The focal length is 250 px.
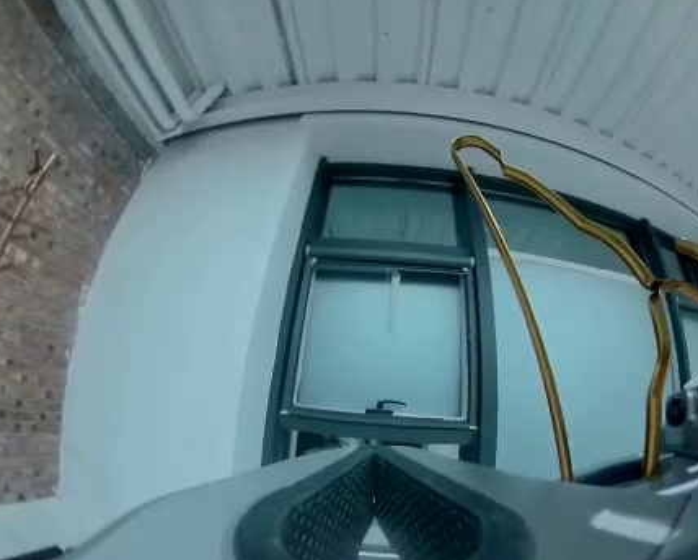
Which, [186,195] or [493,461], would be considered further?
[186,195]

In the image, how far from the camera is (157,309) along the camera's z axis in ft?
2.961

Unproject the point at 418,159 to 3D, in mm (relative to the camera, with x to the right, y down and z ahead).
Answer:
(418, -769, 1483)

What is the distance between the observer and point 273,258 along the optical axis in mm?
987

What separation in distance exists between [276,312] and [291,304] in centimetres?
9.8

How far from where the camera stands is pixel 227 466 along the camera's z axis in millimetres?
607

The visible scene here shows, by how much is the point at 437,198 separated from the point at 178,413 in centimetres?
176.9

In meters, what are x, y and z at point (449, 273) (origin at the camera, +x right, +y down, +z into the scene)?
(0.497, -0.043, 1.180)

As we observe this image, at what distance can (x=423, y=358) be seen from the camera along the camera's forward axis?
40.92 inches

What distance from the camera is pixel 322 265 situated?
1261mm

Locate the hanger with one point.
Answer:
[540, 356]

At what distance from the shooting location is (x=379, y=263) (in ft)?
3.995

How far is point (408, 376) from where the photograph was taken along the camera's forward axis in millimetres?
1009

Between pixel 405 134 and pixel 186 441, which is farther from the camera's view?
pixel 405 134

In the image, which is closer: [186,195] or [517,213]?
[186,195]

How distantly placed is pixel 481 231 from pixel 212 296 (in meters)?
1.297

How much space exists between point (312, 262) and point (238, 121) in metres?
1.114

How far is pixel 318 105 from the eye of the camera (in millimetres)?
1336
